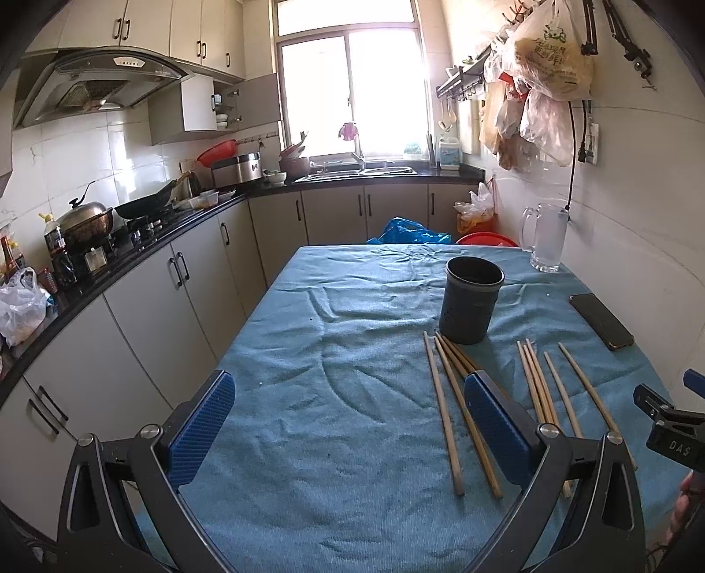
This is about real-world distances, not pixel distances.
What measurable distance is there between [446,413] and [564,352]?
225 mm

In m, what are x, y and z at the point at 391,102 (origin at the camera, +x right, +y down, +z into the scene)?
(0.311, -1.460, 1.685)

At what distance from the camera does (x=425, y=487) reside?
194 mm

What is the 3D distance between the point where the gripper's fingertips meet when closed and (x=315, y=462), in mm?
164

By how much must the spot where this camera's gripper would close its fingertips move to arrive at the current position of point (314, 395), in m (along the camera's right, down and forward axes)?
(-0.042, 0.085, 0.173)

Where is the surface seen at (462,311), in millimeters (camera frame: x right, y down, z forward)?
(147, 24, 333)

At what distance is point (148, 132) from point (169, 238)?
3.199ft

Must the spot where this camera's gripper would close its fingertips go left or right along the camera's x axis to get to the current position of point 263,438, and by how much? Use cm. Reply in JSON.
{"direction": "left", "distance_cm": 9.1}

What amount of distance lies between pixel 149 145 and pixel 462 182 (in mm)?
1936

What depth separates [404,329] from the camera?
0.396 meters

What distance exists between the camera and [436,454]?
222mm

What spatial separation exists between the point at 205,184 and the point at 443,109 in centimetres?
179.6

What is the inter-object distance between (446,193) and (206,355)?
5.078 ft

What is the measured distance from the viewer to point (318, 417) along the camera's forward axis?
27.4cm

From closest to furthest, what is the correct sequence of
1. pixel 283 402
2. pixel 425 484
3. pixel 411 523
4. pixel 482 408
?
1. pixel 482 408
2. pixel 411 523
3. pixel 425 484
4. pixel 283 402

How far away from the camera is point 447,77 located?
1436 millimetres

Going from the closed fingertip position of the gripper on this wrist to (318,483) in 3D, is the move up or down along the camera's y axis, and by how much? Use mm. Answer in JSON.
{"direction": "down", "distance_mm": 141}

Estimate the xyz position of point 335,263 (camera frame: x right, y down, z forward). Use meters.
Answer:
(-0.035, -0.069, 0.617)

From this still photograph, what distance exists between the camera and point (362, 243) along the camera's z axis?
163.2 cm

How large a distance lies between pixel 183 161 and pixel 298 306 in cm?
181.2

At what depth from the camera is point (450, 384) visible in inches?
11.75

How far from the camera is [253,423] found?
0.866ft

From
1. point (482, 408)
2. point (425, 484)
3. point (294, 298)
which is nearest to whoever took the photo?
point (482, 408)

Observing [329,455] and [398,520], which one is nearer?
[398,520]

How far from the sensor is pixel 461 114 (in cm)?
142.1

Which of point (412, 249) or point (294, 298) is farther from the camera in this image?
point (412, 249)

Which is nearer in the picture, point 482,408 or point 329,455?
point 482,408
